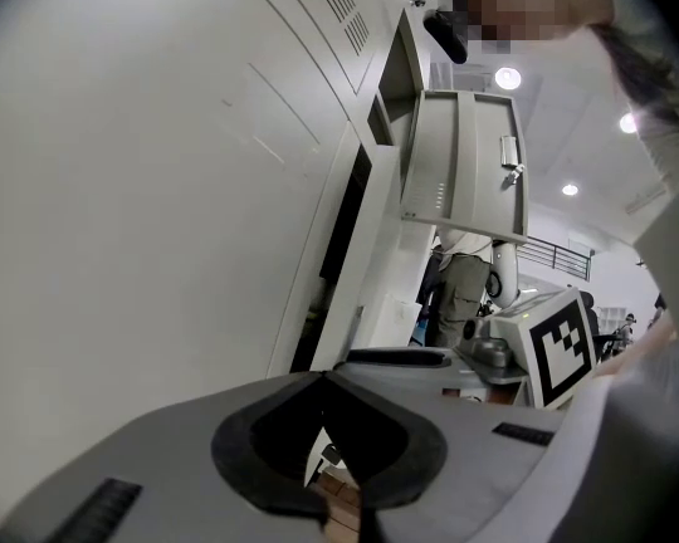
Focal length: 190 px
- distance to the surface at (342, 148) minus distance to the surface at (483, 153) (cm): -19.8
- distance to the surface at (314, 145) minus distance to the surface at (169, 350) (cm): 4.9
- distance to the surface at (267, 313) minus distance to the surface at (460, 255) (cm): -89.4
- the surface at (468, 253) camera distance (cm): 97.7
